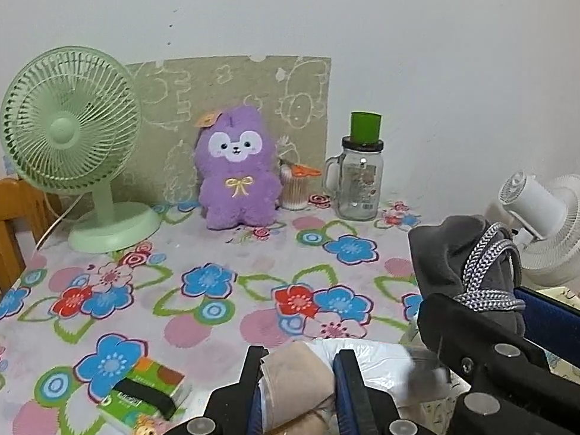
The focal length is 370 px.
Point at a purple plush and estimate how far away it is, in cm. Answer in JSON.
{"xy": [235, 163], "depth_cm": 57.7}
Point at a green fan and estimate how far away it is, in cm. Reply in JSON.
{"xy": [71, 120], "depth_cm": 37.8}
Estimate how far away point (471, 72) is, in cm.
66.7
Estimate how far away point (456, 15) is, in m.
0.594
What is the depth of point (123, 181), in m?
0.658
